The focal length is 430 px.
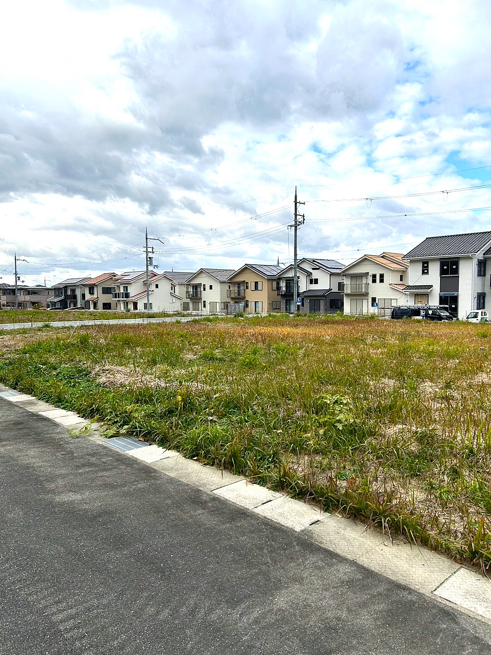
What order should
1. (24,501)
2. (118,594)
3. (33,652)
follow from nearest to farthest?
(33,652)
(118,594)
(24,501)

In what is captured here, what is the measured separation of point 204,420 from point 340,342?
821 centimetres

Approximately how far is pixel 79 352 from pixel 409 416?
8540 millimetres

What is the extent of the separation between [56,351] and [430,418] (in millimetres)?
9591

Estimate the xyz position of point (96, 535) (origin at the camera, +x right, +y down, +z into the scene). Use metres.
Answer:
(-1.04, 1.46, 2.99)

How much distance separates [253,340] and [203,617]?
11.4m

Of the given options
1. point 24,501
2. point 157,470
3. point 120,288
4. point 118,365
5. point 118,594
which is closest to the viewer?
point 118,594

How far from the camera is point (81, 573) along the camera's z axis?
8.42ft

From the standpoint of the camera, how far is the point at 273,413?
5.34m

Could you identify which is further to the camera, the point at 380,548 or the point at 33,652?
the point at 380,548

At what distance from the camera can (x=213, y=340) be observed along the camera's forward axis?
13.4 m

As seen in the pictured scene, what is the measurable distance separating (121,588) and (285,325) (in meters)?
20.1

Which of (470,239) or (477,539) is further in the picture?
(470,239)

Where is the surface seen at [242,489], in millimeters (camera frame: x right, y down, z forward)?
(-25, 1417, 3742)

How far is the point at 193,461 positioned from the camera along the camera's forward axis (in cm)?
443

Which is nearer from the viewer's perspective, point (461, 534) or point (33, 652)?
point (33, 652)

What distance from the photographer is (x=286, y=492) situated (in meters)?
3.65

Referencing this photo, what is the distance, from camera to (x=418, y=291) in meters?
41.9

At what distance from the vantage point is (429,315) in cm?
3269

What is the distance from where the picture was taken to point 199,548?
2822 mm

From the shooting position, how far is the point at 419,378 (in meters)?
7.54

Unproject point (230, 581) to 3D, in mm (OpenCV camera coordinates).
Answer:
(-89, 1475, 2486)

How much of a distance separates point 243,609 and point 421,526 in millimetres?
1399
